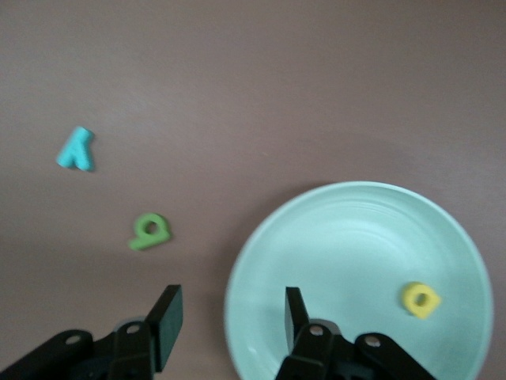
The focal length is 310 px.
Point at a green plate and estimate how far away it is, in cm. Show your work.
Location: (349, 241)
Endpoints: (229, 281), (489, 281)
Apparent span = 489 - 229 = 260 px
True span: about 19.5 cm
Distance from the camera = focal length * true span / apparent span = 310 * 19.5 / 260 = 23.2 cm
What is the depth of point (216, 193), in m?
0.25
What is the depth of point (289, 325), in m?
0.14
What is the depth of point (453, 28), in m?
0.25
